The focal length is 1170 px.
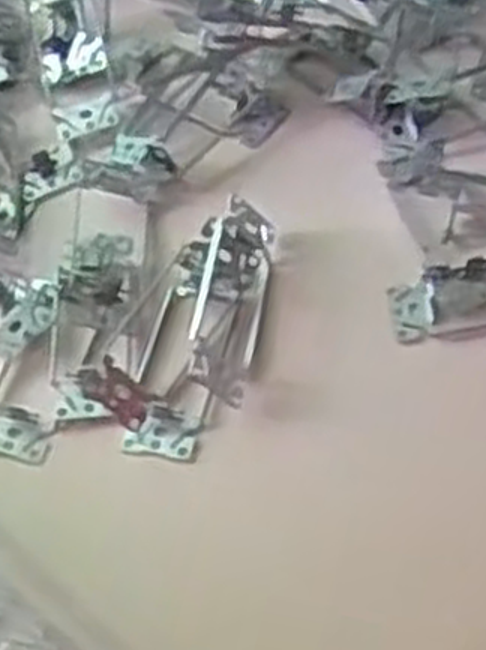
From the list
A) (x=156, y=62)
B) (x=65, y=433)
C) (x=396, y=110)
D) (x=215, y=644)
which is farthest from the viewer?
(x=156, y=62)

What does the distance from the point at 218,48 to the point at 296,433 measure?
0.697 feet

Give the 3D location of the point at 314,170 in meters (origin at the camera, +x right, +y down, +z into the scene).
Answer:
(0.036, -0.078, 0.593)

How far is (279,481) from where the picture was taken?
1.685ft

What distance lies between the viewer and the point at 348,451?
517mm

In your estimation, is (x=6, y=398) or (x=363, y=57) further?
(x=363, y=57)

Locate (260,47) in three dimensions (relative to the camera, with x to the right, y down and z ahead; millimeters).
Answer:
(9, -141, 606)

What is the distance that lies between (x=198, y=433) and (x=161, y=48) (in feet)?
0.793

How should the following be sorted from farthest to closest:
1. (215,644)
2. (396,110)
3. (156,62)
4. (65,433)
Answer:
(156,62) → (396,110) → (65,433) → (215,644)

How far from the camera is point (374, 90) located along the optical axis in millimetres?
597

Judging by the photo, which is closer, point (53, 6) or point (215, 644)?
point (215, 644)

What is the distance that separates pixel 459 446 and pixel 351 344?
7.0 cm

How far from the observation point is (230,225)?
1.824 ft

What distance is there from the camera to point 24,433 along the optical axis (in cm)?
54.1

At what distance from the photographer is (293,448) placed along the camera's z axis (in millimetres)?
520

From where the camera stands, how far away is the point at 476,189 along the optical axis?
561 millimetres

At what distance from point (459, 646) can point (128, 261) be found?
25.0 centimetres

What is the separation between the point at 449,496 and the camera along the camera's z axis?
503 mm

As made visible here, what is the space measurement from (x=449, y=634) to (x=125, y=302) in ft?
0.695

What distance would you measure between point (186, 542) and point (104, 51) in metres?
0.282

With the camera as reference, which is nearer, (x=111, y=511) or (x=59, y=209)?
(x=111, y=511)

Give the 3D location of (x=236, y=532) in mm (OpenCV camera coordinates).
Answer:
(-3, 89, 505)

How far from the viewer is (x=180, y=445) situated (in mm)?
524
